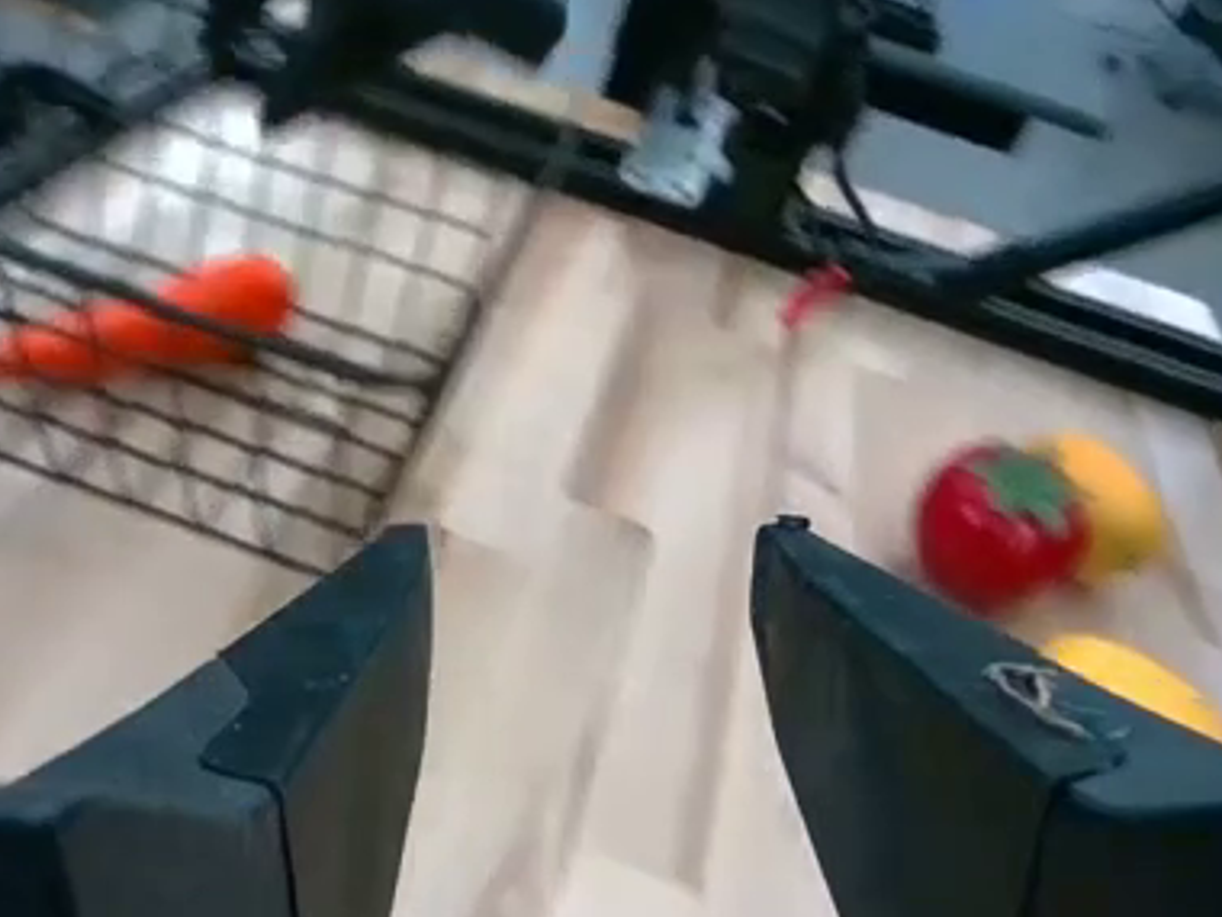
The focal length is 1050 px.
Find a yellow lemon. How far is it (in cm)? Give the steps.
Pixel: (1123, 509)
Opposite edges: (1081, 434), (1129, 567)
Size in pixels = √((1129 - 1081)² + (567 - 434)²) = 141 px
True size ≈ 6.3 cm
Distance = focal length · true size / size in pixels = 1050 · 6.3 / 141 = 46.9 cm
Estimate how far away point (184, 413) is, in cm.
44.7
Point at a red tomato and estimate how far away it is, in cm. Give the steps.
Pixel: (1001, 532)
Opposite edges: (917, 559), (1072, 488)
Size in pixels = √((1072 - 917)² + (559 - 488)²) = 170 px
True size ≈ 7.0 cm
Distance = focal length · true size / size in pixels = 1050 · 7.0 / 170 = 43.2 cm
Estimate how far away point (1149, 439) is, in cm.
60.8
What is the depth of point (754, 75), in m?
0.605
